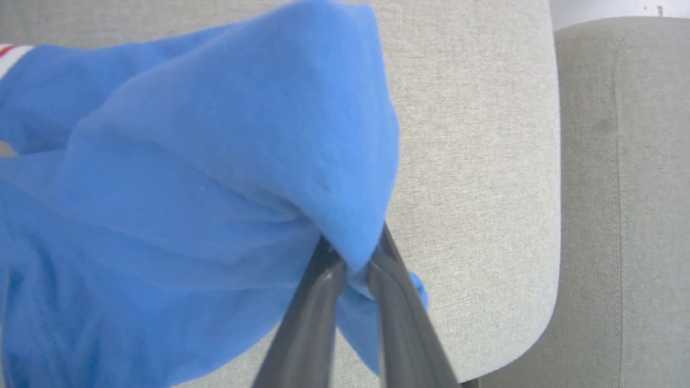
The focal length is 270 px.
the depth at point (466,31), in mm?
Around 188 mm.

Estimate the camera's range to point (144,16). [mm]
144 mm.

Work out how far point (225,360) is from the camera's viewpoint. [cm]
The depth is 14.9 cm.

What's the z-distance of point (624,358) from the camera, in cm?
The depth is 29.9 cm.

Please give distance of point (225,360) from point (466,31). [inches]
It's about 10.5 in.

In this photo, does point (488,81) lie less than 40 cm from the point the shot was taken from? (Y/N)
Y

